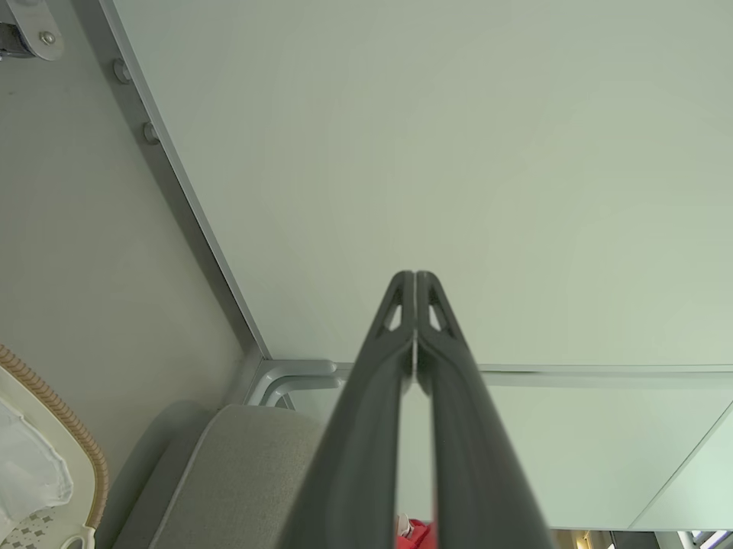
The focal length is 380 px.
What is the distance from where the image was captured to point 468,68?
46.9cm

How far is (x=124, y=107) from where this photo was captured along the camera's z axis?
0.62 m

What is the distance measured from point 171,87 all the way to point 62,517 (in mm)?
554

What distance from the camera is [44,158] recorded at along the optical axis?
0.50m

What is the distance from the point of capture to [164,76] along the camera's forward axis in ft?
1.80

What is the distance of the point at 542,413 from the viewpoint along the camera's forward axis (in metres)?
0.88

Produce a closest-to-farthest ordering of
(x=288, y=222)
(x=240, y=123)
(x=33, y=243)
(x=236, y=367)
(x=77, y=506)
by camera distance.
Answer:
(x=77, y=506)
(x=33, y=243)
(x=240, y=123)
(x=288, y=222)
(x=236, y=367)

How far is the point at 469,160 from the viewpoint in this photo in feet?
1.79

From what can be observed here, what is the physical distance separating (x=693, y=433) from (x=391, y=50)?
3.580 feet

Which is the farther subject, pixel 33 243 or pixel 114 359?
pixel 114 359

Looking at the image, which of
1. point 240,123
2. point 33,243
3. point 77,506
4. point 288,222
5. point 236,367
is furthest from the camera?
point 236,367

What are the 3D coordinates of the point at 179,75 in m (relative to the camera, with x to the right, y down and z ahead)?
(-0.267, -0.288, 0.542)

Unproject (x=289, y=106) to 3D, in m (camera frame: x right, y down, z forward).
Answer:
(-0.112, -0.246, 0.544)

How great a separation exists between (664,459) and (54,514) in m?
1.24

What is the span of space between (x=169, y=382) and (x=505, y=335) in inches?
26.03

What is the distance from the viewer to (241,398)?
960 mm

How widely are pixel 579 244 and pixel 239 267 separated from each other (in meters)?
0.63

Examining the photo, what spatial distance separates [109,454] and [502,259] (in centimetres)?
70.5

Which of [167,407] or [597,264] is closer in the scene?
[597,264]

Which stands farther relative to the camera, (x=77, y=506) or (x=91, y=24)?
(x=91, y=24)

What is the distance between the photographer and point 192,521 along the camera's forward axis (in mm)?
553

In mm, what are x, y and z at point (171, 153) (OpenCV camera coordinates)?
(-316, -198, 625)

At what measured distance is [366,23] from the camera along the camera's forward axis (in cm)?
46.0
